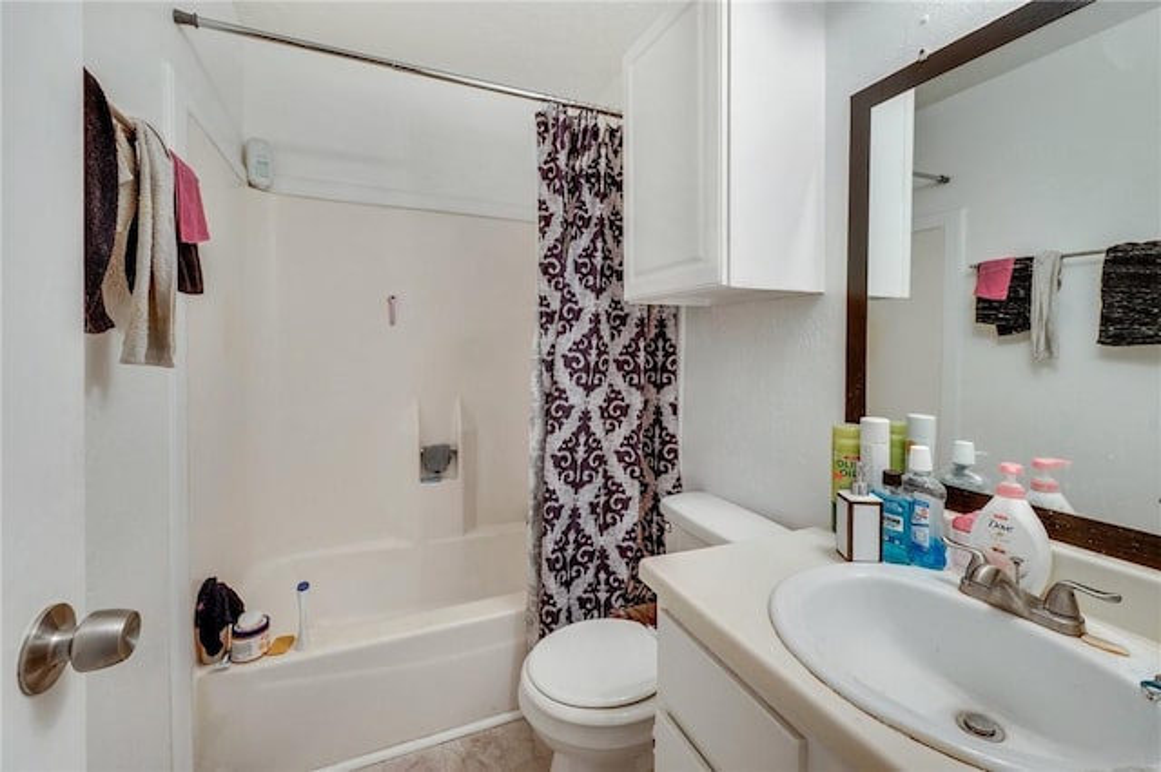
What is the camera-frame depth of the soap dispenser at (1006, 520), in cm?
72.5
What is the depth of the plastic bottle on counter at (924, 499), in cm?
84.6
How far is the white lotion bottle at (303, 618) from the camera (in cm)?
143.7
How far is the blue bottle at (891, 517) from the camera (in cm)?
86.3
